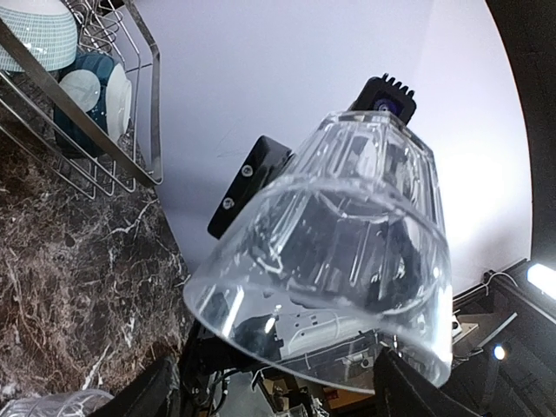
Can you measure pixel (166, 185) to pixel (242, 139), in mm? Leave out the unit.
198
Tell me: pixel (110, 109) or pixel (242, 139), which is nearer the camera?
pixel (110, 109)
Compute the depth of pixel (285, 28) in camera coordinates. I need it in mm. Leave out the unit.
561
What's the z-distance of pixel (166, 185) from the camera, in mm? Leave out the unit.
636
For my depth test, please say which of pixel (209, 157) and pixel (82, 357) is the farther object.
pixel (209, 157)
